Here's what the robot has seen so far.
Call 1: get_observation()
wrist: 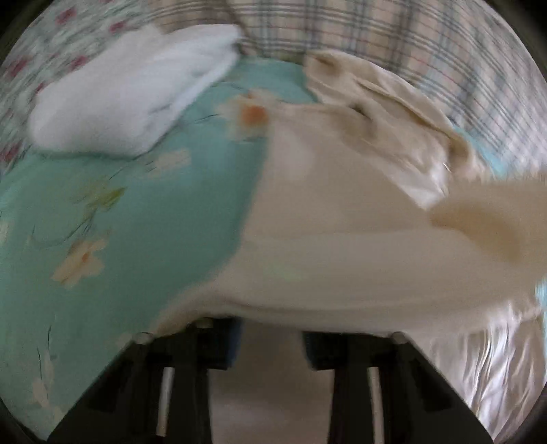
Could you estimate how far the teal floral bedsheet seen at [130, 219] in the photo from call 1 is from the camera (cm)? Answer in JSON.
{"estimate_cm": 13.3}
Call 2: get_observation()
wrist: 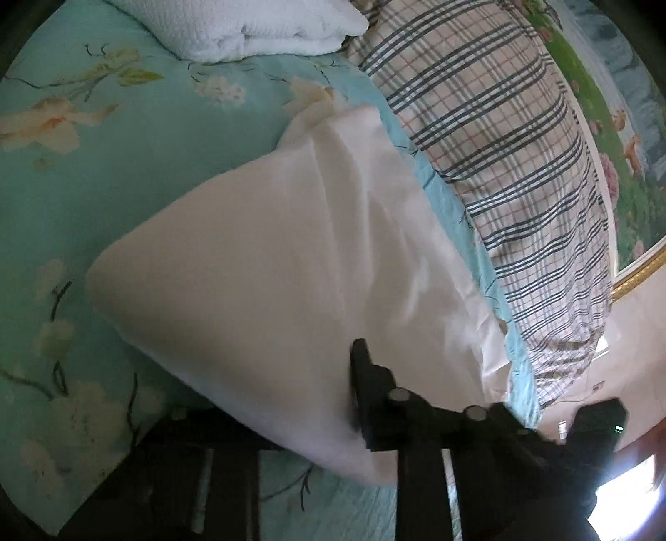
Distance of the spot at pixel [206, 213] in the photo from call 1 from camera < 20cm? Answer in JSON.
{"estimate": true}
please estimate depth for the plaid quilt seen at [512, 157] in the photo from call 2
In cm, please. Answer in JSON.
{"estimate_cm": 30.5}
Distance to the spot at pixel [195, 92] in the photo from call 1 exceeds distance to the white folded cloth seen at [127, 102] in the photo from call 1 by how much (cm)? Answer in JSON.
{"estimate_cm": 8.4}
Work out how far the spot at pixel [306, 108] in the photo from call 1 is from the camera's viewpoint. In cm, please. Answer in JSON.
{"estimate_cm": 20.4}
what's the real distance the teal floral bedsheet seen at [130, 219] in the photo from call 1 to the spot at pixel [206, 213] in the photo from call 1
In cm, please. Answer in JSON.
{"estimate_cm": 6.1}
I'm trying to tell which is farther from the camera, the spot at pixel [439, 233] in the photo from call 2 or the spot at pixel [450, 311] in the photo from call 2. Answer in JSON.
{"estimate": "spot at pixel [439, 233] in the photo from call 2"}
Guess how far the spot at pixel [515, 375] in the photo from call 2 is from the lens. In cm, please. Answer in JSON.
{"estimate_cm": 46.3}
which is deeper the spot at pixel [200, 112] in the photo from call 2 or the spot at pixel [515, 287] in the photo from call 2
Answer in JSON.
{"estimate": "spot at pixel [515, 287] in the photo from call 2"}
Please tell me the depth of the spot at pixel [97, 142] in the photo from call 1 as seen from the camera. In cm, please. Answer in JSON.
{"estimate_cm": 16.0}
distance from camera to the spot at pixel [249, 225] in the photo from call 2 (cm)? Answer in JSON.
{"estimate_cm": 9.6}
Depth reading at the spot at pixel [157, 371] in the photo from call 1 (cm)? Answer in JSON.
{"estimate_cm": 6.0}
